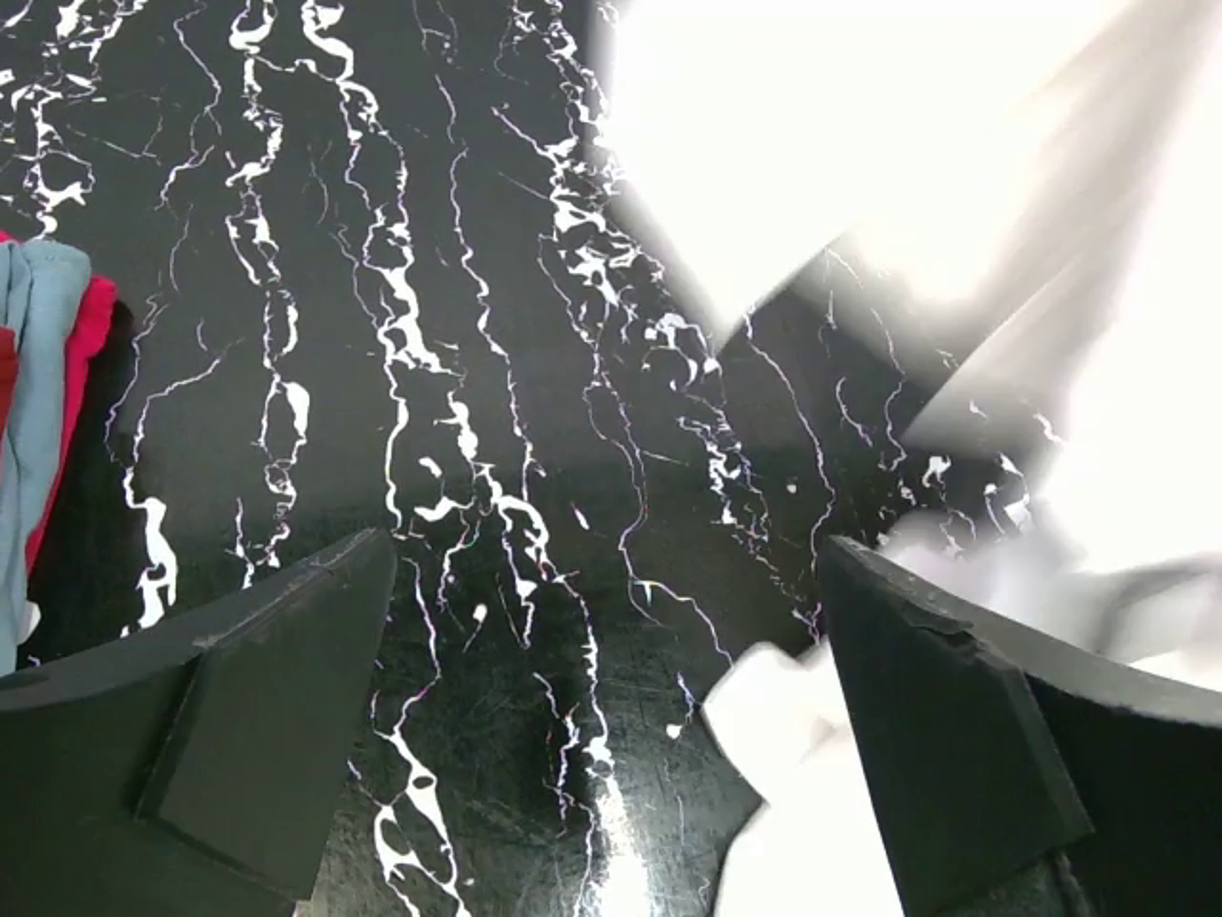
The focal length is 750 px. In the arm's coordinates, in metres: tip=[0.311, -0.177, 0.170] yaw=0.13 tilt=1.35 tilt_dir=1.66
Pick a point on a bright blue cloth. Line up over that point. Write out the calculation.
Bright blue cloth: pixel (44, 276)
Going straight down, the gripper lands at: (530, 703)
Error right in the image: about -0.201 m
Error up in the image: about 0.143 m
Image right, in the arm's axes = (cos(yaw), sin(yaw)) = (cos(0.13), sin(0.13)) = (0.992, 0.130)
Image up, in the arm's axes = (-sin(yaw), cos(yaw)) = (-0.130, 0.992)
Move = error right * image right + error up * image up = -0.201 * (0.992, 0.130) + 0.143 * (-0.130, 0.992) = (-0.218, 0.116) m
New position = tip + move = (0.311, -0.177) + (-0.218, 0.116) = (0.093, -0.061) m
Distance to move = sqrt((-0.218)^2 + 0.116^2) = 0.247 m
Lined up to begin with (within 0.02 m)? 0.247 >= 0.02, so no
